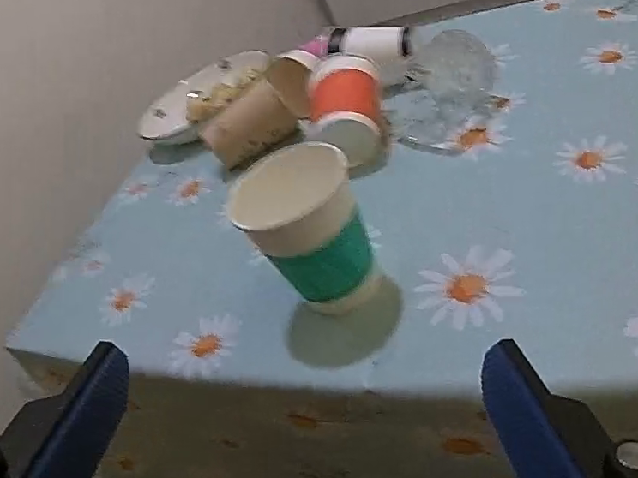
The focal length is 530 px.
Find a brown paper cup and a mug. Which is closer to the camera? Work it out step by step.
Brown paper cup: pixel (257, 117), depth ≈ 51.9 cm
Mug: pixel (272, 203), depth ≈ 32.1 cm
Depths: 32.1 < 51.9
Closer to the camera: mug
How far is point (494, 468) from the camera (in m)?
0.30
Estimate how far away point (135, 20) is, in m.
1.08
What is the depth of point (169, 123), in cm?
73.6
